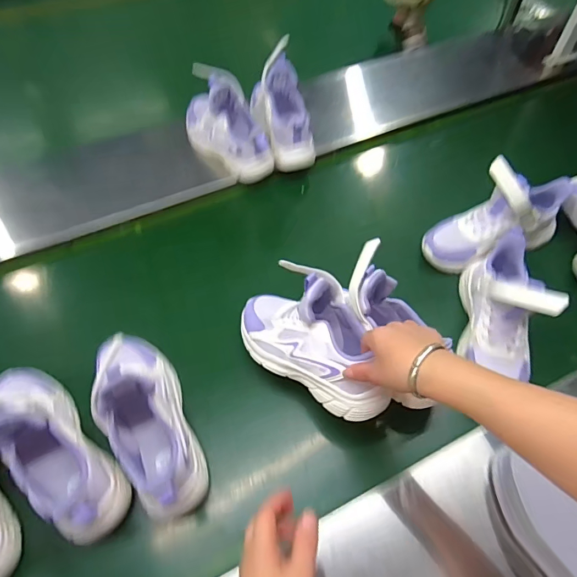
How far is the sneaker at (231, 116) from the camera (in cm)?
77.3
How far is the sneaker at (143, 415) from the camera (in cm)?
49.1
